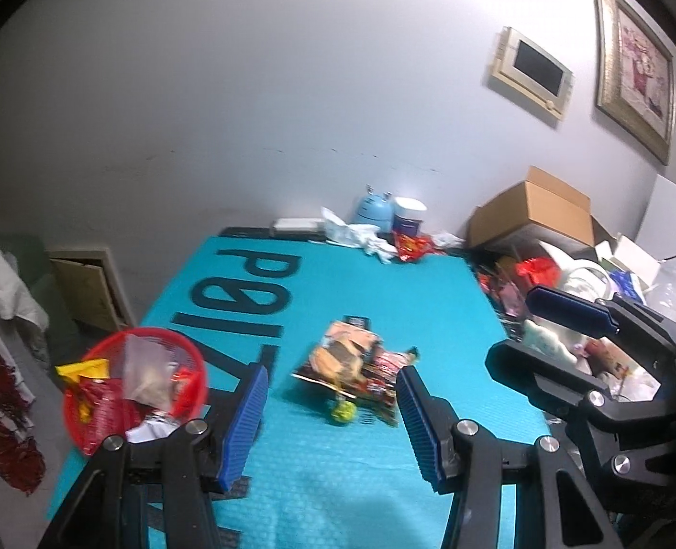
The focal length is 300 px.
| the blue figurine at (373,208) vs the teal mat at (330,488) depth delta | 38.3 centimetres |
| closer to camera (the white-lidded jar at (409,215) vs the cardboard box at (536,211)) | the cardboard box |
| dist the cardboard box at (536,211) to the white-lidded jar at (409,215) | 27.4 centimetres |
